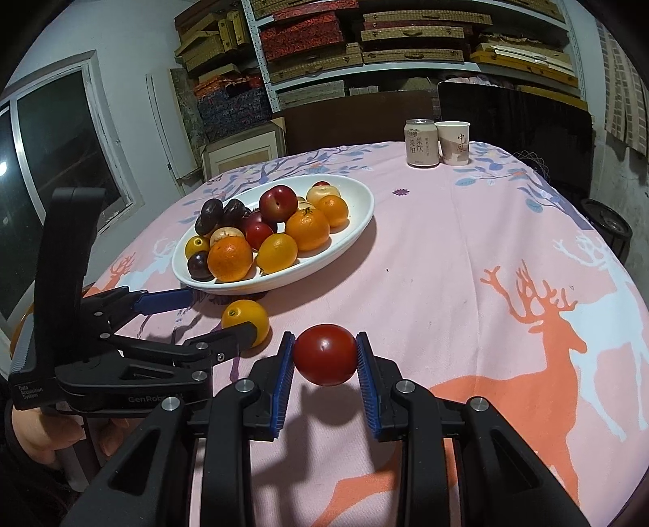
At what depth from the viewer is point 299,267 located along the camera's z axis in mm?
195

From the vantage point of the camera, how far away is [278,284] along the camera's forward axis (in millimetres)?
209

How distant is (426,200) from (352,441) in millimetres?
304

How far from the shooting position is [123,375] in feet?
0.25

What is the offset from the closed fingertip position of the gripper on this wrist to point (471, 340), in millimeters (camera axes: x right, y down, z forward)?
(95, 6, 13)

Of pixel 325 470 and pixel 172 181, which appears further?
pixel 172 181

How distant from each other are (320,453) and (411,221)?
0.25 m

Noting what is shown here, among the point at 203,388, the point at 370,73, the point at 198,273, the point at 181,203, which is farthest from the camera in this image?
the point at 370,73

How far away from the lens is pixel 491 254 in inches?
7.89

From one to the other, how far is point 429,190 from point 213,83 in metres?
1.74

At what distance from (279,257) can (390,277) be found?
10.1 centimetres

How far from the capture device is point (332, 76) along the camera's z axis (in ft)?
3.37

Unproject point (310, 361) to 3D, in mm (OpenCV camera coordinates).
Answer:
(-7, 36, 102)

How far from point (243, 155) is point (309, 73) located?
0.64 meters

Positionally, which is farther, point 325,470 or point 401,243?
point 401,243

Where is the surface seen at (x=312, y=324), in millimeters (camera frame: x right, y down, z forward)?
(-11, 38, 196)

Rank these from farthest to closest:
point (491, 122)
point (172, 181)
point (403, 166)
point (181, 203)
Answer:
1. point (172, 181)
2. point (491, 122)
3. point (181, 203)
4. point (403, 166)

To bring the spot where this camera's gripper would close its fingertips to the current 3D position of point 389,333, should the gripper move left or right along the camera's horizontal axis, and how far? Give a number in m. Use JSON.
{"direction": "right", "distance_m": 0.044}

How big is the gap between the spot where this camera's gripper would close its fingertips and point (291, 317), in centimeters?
8.3

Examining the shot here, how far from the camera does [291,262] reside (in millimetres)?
232

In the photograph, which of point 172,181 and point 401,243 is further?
point 172,181

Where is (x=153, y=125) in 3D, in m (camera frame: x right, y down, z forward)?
(-1.083, -0.941, 1.062)

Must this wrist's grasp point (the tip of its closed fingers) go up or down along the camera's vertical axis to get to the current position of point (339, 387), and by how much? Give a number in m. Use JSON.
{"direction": "down", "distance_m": 0.035}

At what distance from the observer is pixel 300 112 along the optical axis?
1.18 m

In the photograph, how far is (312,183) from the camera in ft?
1.22

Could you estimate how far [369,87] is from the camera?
105.5 cm

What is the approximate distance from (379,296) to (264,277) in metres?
0.09
